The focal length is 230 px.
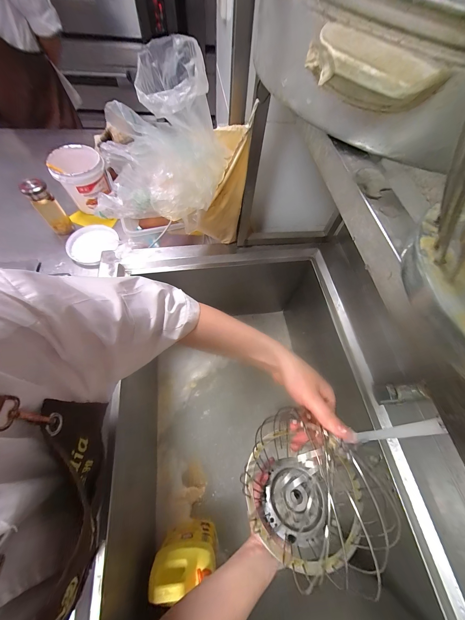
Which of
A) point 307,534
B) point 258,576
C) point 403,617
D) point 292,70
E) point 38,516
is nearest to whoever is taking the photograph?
point 292,70

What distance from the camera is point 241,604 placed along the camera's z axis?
0.325m

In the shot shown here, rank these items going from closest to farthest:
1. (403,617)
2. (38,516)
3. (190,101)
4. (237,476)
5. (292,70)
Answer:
(292,70) < (38,516) < (190,101) < (403,617) < (237,476)

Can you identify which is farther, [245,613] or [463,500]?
[463,500]

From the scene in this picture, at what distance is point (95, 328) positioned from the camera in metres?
0.260

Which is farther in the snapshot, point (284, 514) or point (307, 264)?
point (307, 264)

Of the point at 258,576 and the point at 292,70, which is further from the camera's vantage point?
the point at 258,576

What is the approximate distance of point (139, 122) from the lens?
40.7 centimetres

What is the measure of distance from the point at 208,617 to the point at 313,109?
598 mm

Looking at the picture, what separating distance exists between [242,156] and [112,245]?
23.37 inches

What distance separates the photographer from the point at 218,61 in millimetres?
684

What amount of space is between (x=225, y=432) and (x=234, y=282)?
534mm

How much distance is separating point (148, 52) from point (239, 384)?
928mm

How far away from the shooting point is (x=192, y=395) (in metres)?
0.844

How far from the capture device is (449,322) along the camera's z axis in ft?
0.446

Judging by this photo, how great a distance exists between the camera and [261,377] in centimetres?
87.7

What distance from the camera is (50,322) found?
0.216 m

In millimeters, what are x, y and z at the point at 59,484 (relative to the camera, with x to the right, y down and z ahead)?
(-176, 178, 230)

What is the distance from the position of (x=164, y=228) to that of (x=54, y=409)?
581mm

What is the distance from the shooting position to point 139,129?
41.1cm

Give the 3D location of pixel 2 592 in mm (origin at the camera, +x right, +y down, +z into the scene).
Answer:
(-162, 200, 160)

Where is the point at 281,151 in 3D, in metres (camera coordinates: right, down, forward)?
(0.131, -0.423, 0.602)

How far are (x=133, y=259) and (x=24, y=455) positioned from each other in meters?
0.564
